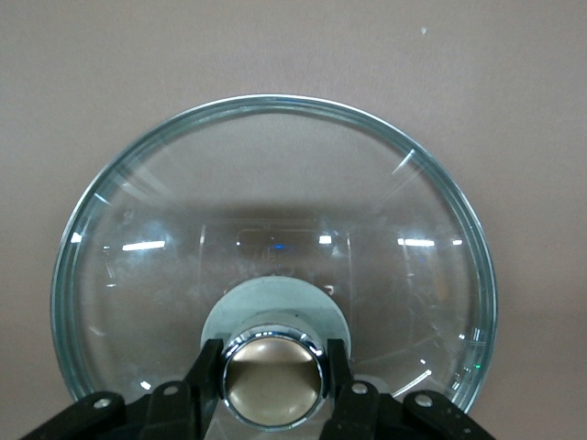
What's the camera-distance offset of the point at (271, 84) beyond the knob @ (272, 380)? Answer in cm.
Close to 5.2 cm.
Can you tell how far the point at (222, 197) is from the camera? Answer in cm.
About 19.0 cm.
distance from the point at (118, 359) to the knob @ (272, 380)? Answer in cm.
Estimated: 11.6 cm.
How much is the distance from the point at (573, 253) to the point at (222, 197)? Answer in cm.
Estimated: 20.4 cm.
What's the distance to the point at (470, 89) from the camera position? Answer in cm.
Estimated at 19.1 cm.
Find the distance between the point at (118, 359) and the camera. Answer in cm.
Looks like 20.3 cm.
How far away does the point at (160, 264) sit from the point where this was shot? Answer in cm.
Around 19.4 cm.
